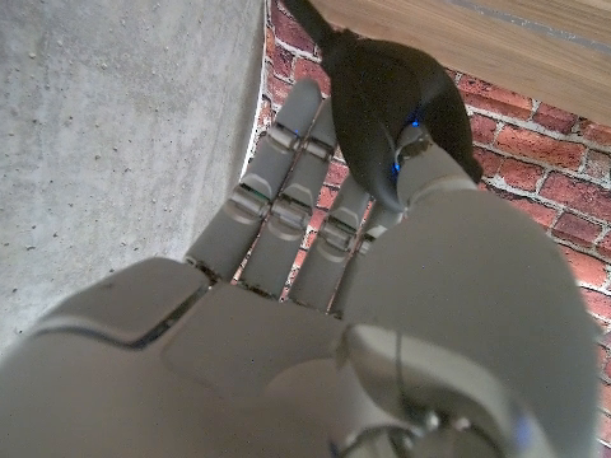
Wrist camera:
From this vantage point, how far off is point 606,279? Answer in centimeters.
58.6 cm.
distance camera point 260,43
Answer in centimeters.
70.1 cm.
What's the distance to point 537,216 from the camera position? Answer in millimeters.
629 mm.
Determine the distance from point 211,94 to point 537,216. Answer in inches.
30.3 in.
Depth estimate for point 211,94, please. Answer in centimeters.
61.0 cm.
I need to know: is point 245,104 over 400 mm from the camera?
Yes.
